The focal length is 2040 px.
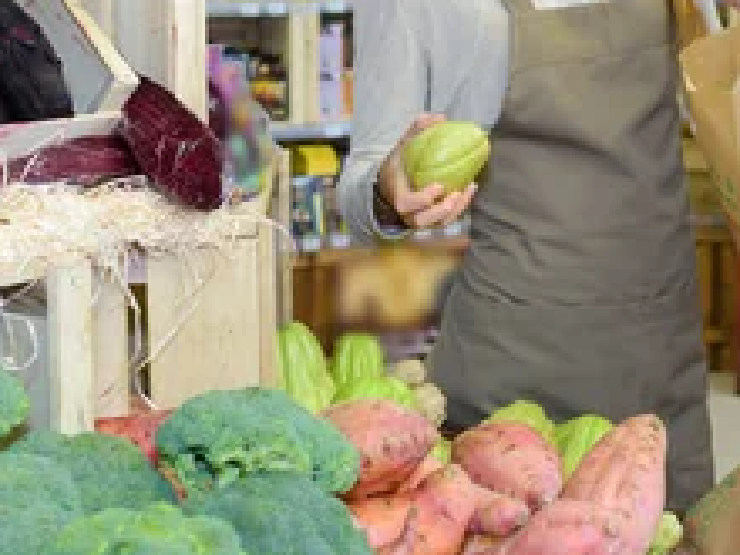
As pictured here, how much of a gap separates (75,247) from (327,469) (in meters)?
0.44

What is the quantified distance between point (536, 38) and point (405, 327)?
13.9 feet

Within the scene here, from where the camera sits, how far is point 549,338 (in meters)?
2.76

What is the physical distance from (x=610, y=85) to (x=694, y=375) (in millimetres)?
435

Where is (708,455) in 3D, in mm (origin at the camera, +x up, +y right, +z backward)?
(-258, 489, -2941)

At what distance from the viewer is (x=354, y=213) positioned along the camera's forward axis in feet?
9.21

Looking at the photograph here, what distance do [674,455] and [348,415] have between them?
950 millimetres

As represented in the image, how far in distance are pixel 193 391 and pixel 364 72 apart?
0.62 metres

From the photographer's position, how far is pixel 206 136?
2.36 m

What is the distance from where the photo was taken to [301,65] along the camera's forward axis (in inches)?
276

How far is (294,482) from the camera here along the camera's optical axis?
179 cm

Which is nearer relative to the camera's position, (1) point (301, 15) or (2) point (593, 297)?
(2) point (593, 297)

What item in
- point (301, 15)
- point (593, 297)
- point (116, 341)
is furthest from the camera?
point (301, 15)

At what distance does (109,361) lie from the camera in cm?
234

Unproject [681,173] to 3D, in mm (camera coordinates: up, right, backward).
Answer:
(147, 440, -2858)

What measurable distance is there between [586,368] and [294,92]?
4371mm

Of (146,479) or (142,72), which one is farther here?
(142,72)

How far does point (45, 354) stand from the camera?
2181 mm

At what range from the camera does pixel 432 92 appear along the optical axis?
2.80 m

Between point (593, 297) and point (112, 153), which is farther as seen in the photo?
point (593, 297)

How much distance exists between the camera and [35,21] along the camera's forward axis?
2.42 meters

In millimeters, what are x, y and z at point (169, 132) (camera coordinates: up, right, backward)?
(166, -228, -2340)

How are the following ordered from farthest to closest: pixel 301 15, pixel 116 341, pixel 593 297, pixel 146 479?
pixel 301 15
pixel 593 297
pixel 116 341
pixel 146 479
